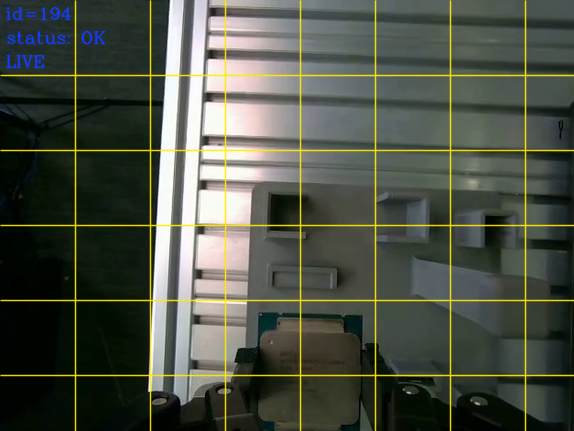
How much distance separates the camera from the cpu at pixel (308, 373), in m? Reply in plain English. The cpu at pixel (308, 373) has a depth from the camera of 0.150 meters.
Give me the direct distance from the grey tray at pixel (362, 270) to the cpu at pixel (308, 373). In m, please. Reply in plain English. In the real scene, the grey tray at pixel (362, 270) and the cpu at pixel (308, 373) are separated by 0.173 meters, point to point.
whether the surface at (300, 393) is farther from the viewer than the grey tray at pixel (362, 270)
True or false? False
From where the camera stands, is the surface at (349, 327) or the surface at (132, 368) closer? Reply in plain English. For the surface at (349, 327) versus the surface at (132, 368), closer to the camera is the surface at (349, 327).
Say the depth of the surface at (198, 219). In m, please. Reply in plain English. The distance from the camera to the surface at (198, 219) is 0.327 meters.
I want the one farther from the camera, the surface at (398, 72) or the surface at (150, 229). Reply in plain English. Measured from the camera, the farther of the surface at (398, 72) and the surface at (150, 229) is the surface at (150, 229).
